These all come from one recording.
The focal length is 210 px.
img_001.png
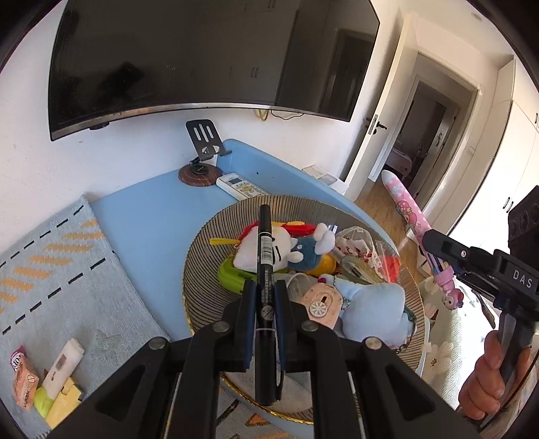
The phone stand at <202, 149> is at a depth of 34.5cm.
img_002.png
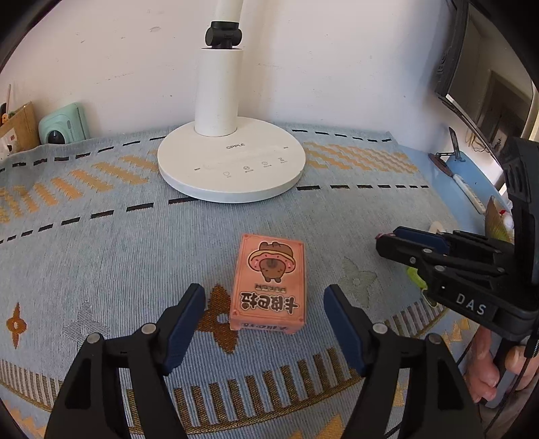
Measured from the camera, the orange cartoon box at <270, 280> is 11.4cm away.
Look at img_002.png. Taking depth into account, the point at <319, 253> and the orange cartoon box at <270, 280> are 5.7cm apart.
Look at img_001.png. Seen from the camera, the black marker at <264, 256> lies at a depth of 13.2cm.
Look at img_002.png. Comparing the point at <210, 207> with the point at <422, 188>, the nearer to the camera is the point at <210, 207>.
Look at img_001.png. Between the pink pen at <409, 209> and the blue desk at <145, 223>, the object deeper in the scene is the blue desk.
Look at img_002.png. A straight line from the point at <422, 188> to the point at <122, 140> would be 46.5cm long.
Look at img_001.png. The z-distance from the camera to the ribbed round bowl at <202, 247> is 19.2cm.
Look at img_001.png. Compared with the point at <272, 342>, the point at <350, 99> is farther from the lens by 52.8cm.
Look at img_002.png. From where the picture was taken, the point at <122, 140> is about 21.4cm away.
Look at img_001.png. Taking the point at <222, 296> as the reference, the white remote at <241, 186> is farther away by 18.1cm.
